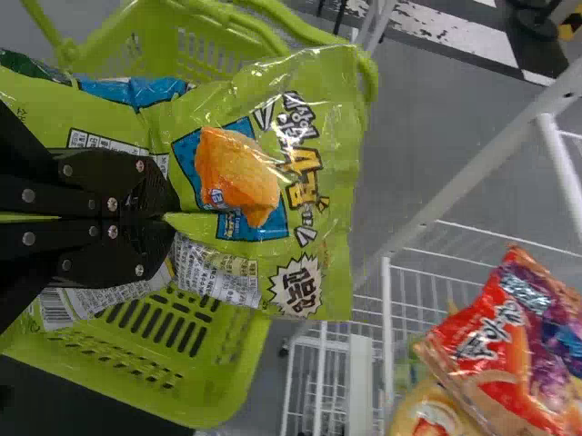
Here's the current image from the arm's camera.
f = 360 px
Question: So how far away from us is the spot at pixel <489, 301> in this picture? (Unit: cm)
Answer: The depth is 38.4 cm.

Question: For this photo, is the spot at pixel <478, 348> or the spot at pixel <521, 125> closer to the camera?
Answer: Looks like the spot at pixel <521, 125>.

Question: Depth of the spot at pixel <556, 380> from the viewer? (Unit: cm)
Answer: The spot at pixel <556, 380> sits about 34.4 cm away.

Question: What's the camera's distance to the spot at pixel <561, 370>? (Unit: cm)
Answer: Looks like 34.9 cm.

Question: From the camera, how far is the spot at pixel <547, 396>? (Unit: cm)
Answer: Looks like 33.5 cm.

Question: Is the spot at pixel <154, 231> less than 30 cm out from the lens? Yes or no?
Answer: yes

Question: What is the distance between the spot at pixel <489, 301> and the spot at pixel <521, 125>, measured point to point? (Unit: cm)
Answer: I get 19.4 cm.

